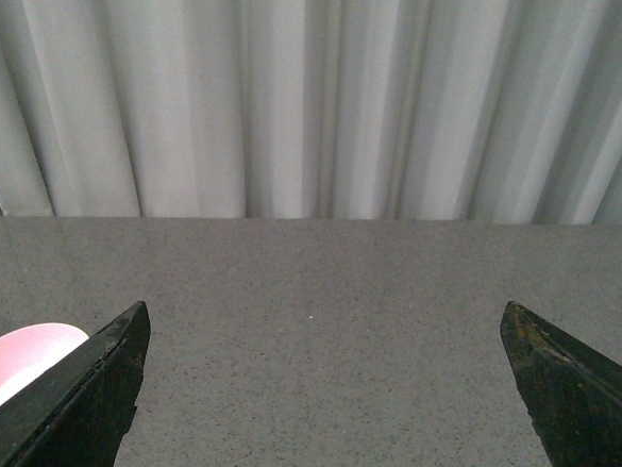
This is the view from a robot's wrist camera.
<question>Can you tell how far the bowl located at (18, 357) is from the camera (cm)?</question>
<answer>42.1 centimeters</answer>
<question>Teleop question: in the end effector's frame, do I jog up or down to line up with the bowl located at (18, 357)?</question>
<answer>Down</answer>
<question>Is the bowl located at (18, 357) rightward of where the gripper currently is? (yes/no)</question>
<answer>No</answer>
